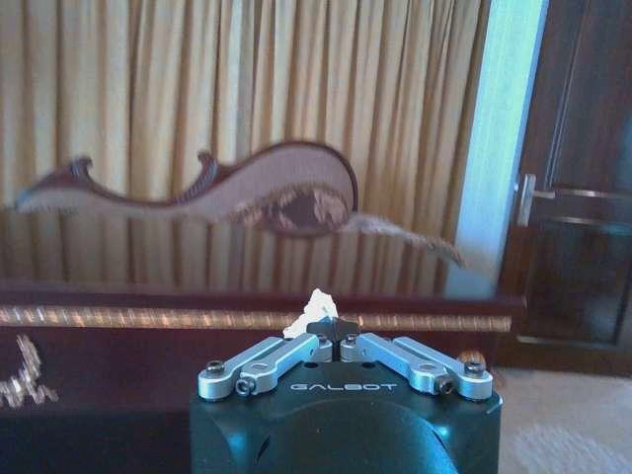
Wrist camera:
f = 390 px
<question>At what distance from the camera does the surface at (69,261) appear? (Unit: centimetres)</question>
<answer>approximately 45.8 centimetres</answer>
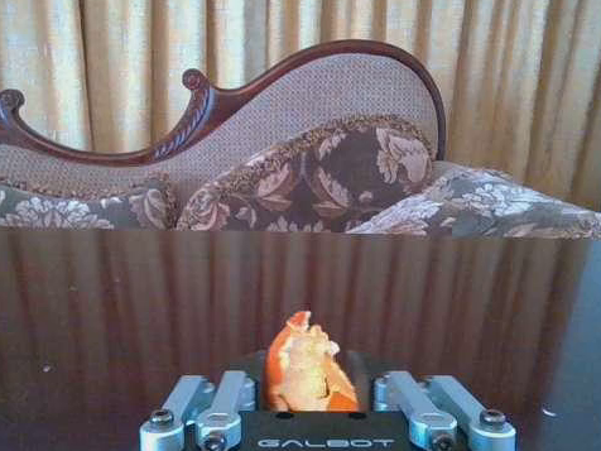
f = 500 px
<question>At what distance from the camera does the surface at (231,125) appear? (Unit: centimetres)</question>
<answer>approximately 156.6 centimetres</answer>
